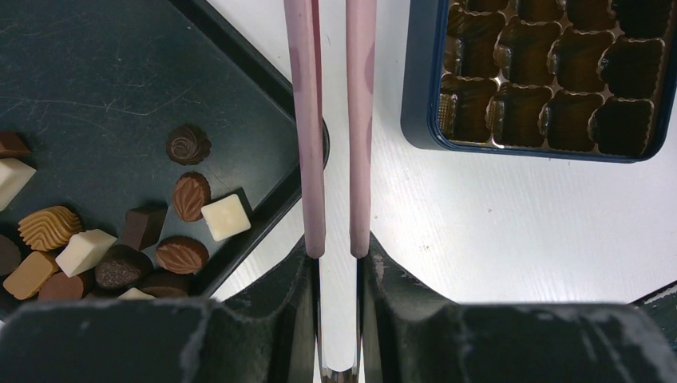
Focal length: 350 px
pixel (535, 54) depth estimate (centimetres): 25.4
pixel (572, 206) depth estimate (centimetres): 31.2
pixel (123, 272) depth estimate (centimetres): 23.6
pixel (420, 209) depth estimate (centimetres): 28.7
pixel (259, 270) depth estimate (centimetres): 27.0
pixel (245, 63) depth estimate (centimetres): 23.9
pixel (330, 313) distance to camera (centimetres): 28.6
